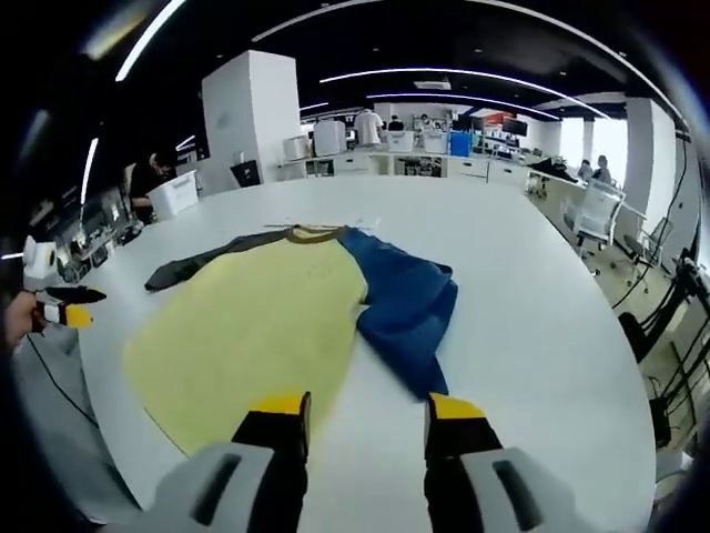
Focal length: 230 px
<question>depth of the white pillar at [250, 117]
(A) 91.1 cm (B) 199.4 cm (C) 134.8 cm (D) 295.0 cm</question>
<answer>B</answer>
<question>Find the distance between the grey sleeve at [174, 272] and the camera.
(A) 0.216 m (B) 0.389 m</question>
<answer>B</answer>
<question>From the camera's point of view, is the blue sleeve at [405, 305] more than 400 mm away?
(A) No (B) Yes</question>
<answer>A</answer>
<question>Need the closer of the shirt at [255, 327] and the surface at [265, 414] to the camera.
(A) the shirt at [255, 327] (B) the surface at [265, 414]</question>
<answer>B</answer>
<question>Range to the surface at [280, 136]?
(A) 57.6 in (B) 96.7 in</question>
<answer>B</answer>
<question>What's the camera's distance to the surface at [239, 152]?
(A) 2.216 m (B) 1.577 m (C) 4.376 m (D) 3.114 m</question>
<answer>A</answer>
